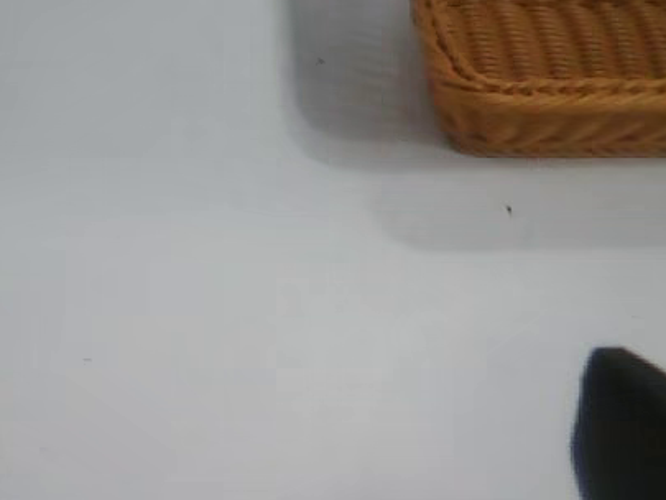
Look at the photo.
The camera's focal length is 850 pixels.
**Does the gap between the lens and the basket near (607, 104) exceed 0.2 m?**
yes

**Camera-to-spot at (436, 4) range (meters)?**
approximately 0.402 m

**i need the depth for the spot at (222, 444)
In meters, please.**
approximately 0.345 m

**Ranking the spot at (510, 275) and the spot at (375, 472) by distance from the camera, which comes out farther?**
the spot at (510, 275)

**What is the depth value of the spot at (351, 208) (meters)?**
approximately 0.415 m

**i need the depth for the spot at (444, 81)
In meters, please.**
approximately 0.377 m

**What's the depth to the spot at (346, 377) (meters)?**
approximately 0.366 m

